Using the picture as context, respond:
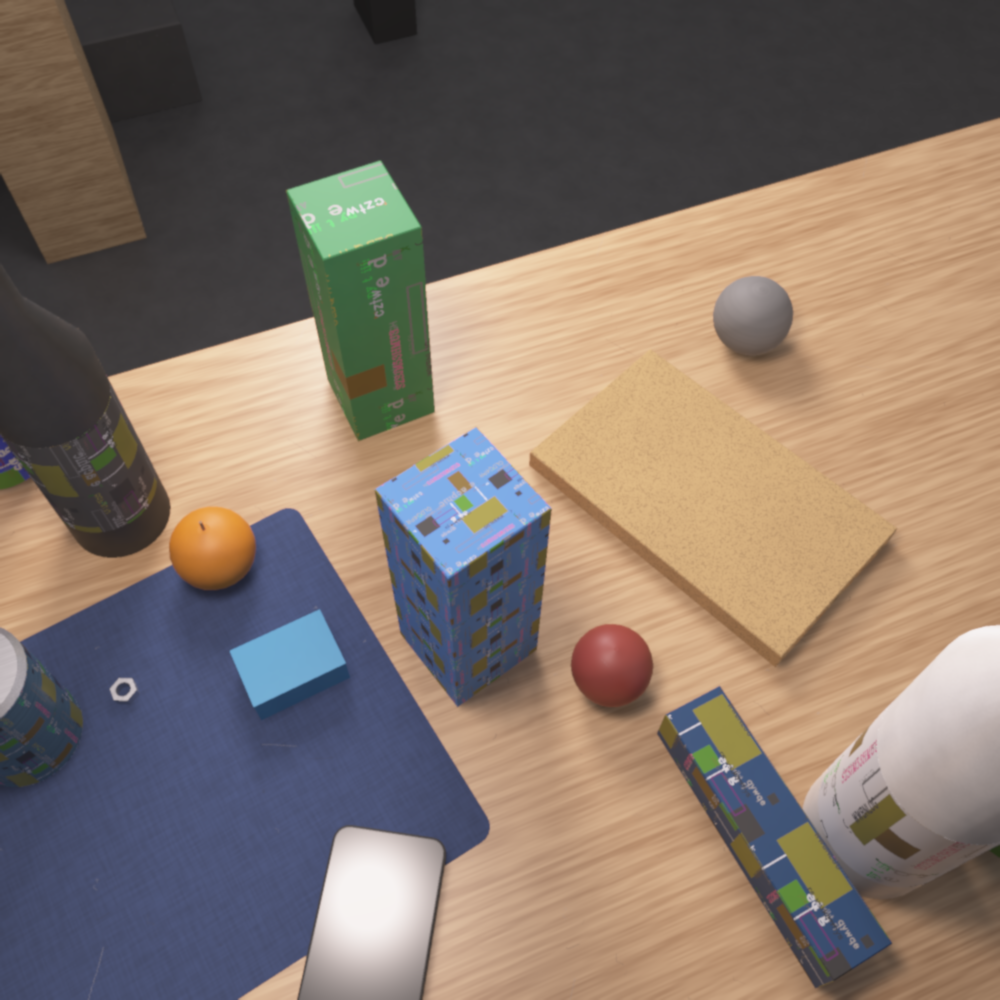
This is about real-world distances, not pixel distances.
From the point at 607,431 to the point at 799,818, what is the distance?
0.325 metres

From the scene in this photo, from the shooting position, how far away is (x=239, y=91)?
2407mm

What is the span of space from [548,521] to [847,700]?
0.963 feet

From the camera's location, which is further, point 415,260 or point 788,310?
point 788,310

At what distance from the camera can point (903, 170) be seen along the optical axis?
3.315ft

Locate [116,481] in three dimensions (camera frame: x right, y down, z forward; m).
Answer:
(-0.265, -0.013, 0.713)

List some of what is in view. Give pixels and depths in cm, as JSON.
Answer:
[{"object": "box", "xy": [713, 503], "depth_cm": 79.0}]

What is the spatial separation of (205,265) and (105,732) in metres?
1.589

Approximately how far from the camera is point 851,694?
73.3 cm

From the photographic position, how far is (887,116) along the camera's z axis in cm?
238.6

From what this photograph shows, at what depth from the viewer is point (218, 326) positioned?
2044 mm

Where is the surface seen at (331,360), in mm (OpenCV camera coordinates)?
(-131, -108, 803)

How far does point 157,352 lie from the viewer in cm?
200.9

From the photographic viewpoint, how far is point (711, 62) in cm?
247.9

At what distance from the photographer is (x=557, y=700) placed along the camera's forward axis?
72.9 cm

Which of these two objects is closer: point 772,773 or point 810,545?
point 772,773

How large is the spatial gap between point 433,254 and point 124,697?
5.172 feet

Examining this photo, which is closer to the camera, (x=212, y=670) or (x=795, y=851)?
(x=795, y=851)
